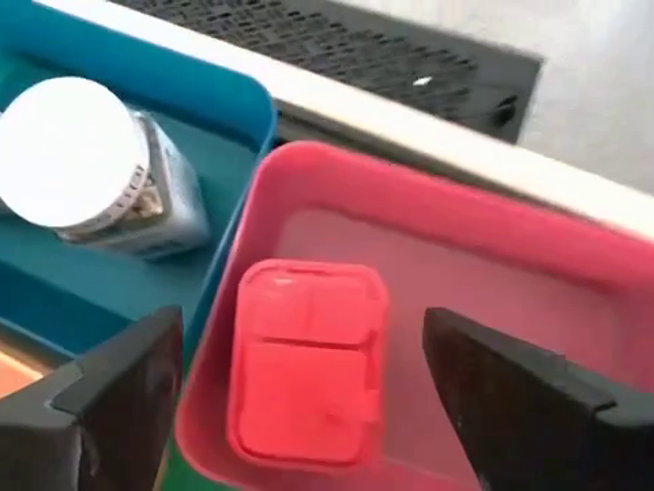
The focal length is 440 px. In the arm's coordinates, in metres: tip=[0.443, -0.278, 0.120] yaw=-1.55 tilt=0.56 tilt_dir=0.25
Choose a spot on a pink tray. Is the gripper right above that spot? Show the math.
Pink tray: at (582, 288)
Spot straight below the gripper: (315, 327)
Gap right in the image ≈ 0.129 m
Gap up in the image ≈ 0.018 m
Image right, in the arm's axes = (cos(yaw), sin(yaw)) = (cos(-1.55), sin(-1.55)) = (0.021, -1.000)
Image up, in the arm's axes = (-sin(yaw), cos(yaw)) = (1.000, 0.021)
Move = gap right × image right + gap up × image up = 0.129 × (0.021, -1.000) + 0.018 × (1.000, 0.021) = (0.021, -0.129) m
Target = tip + move = (0.443, -0.278) + (0.021, -0.129) = (0.464, -0.407) m
Distance to move = √(0.021² + (-0.129)²) = 0.131 m
Lined up (within 0.02 m)? 0.131 ≥ 0.02, so no
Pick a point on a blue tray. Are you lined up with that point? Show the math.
Blue tray: at (64, 292)
Spot straight below the gripper: (315, 327)
Gap right in the image ≈ -0.139 m
Gap up in the image ≈ 0.019 m
Image right, in the arm's axes = (cos(yaw), sin(yaw)) = (cos(-1.55), sin(-1.55)) = (0.021, -1.000)
Image up, in the arm's axes = (-sin(yaw), cos(yaw)) = (1.000, 0.021)
Move = gap right × image right + gap up × image up = -0.139 × (0.021, -1.000) + 0.019 × (1.000, 0.021) = (0.016, 0.139) m
Target = tip + move = (0.443, -0.278) + (0.016, 0.139) = (0.459, -0.139) m
Distance to move = √(0.016² + 0.139²) = 0.140 m
Lined up (within 0.02 m)? 0.140 ≥ 0.02, so no
